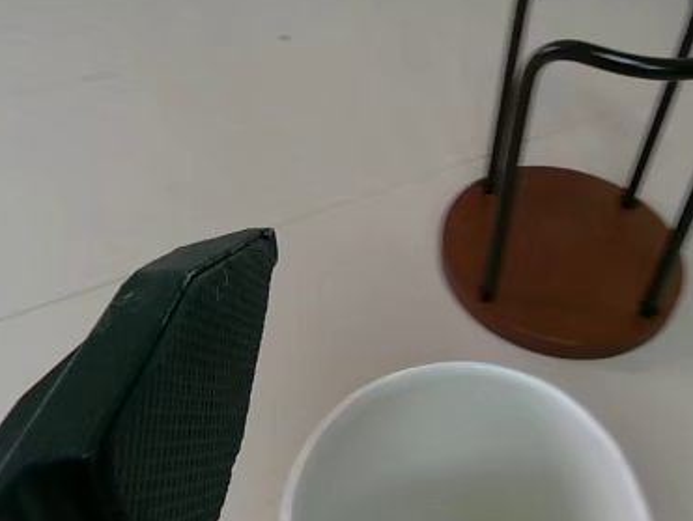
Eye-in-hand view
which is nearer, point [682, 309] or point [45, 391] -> point [45, 391]
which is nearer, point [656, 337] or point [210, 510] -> point [210, 510]
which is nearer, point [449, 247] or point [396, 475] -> point [396, 475]
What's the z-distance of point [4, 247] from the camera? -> 33 cm
